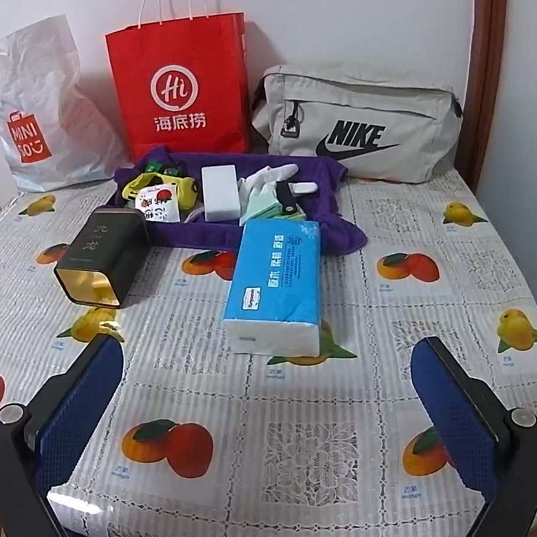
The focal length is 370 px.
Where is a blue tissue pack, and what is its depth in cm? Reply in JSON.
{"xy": [271, 315], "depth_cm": 32.4}
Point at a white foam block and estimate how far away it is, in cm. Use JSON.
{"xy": [218, 179], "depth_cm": 52.7}
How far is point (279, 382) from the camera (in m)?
0.33
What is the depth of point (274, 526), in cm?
21.8
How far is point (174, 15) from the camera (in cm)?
60.7
